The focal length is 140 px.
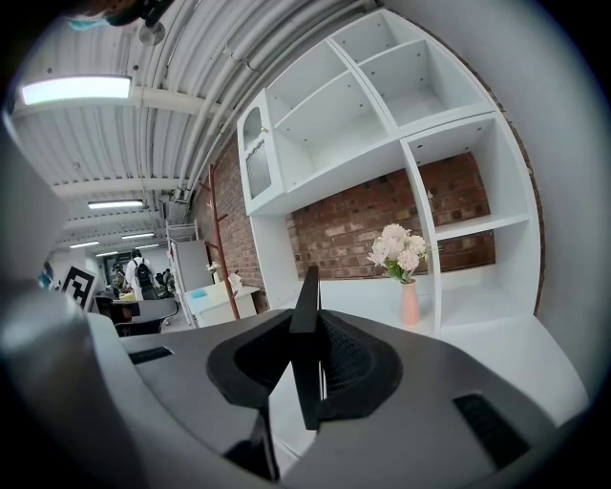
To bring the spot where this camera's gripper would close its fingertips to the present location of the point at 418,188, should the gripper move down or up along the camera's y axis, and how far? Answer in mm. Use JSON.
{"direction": "up", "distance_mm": 175}

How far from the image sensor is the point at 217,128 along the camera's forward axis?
4.218 ft

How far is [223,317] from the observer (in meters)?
1.001

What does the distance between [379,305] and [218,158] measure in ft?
8.167

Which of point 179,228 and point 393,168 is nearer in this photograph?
point 393,168

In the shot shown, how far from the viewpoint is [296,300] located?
78.4cm

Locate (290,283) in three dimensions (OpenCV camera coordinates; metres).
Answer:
(-0.096, 0.259, 0.847)

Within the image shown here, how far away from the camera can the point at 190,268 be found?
6.497 feet

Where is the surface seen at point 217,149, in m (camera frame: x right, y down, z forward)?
(-1.256, -1.274, 1.649)

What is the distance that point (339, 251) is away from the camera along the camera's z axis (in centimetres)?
78.4

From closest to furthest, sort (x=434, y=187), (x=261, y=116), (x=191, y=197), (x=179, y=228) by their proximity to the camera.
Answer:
1. (x=434, y=187)
2. (x=261, y=116)
3. (x=179, y=228)
4. (x=191, y=197)

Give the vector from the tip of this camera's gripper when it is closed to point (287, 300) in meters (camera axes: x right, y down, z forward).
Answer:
(-0.103, 0.298, 0.696)

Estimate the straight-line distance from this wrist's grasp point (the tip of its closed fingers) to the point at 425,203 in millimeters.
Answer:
356

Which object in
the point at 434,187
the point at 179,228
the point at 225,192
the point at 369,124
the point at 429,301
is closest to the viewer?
the point at 429,301

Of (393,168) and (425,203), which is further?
(393,168)

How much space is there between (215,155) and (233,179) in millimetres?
789

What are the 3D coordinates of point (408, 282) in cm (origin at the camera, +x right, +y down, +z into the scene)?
(28.9, 12.0, 35.5)

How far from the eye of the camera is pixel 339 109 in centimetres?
48.8

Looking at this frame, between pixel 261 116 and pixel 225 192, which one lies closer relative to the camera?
pixel 261 116

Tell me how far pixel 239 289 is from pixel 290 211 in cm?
102.3

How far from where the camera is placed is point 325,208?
0.803 m

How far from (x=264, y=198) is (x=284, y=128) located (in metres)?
0.336

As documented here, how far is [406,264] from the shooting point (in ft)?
0.887

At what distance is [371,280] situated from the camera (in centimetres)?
60.5

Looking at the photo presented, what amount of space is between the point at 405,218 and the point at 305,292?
0.626 meters

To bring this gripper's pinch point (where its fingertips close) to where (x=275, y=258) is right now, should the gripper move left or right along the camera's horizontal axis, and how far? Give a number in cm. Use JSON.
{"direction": "left", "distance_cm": 16.9}

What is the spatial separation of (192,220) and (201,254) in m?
1.568
